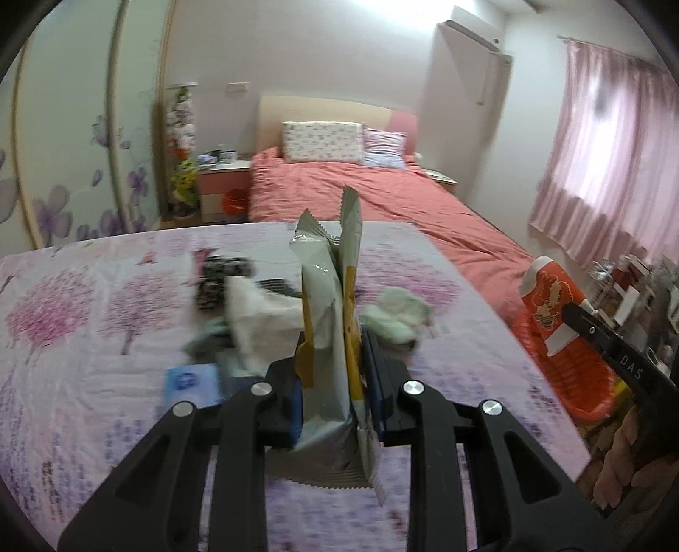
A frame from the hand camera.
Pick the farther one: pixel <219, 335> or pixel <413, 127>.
pixel <413, 127>
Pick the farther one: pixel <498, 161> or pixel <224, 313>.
pixel <498, 161>
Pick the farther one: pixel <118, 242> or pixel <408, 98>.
pixel <408, 98>
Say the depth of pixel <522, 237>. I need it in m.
2.23
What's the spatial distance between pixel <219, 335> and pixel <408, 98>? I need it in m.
2.59
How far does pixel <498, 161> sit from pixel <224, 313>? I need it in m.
3.15
